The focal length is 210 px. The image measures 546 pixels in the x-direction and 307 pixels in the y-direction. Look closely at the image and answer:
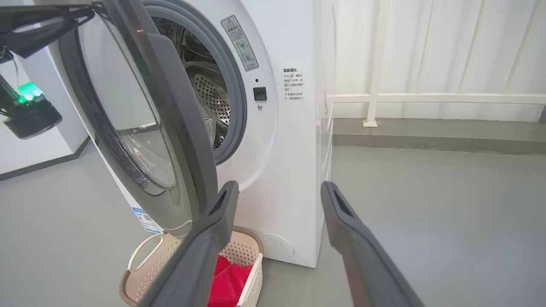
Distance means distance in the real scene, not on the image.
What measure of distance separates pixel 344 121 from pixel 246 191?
0.915 meters

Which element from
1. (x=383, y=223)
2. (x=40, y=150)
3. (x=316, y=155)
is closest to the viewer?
(x=316, y=155)

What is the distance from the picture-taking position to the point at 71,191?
103.1 cm

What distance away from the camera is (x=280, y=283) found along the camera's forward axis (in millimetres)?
520

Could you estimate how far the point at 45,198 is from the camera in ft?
3.290

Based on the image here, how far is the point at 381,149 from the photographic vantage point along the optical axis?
3.428ft

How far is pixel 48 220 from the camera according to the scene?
85.0 cm

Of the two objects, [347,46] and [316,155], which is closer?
[316,155]

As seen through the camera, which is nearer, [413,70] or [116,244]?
[116,244]

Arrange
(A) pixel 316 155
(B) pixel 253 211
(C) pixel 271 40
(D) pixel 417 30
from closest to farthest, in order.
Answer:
(C) pixel 271 40, (A) pixel 316 155, (B) pixel 253 211, (D) pixel 417 30

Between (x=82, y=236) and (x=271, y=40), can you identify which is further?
(x=82, y=236)

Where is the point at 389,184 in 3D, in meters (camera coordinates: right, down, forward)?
(0.458, 0.125, 0.809)

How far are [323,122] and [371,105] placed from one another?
0.782 m

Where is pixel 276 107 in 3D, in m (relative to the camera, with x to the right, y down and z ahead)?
(0.007, -0.076, 0.352)

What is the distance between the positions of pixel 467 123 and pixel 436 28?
0.505 meters

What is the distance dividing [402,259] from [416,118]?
0.890 meters

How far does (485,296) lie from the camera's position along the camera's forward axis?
430 mm

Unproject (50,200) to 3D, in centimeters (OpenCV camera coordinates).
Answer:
(-110.2, 23.7, 98.3)

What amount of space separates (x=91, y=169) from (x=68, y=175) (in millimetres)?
146

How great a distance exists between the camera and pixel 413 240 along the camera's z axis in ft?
1.915

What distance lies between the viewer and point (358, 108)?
3.747ft

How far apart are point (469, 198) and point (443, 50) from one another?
0.669m

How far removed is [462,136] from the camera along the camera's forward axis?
929 millimetres
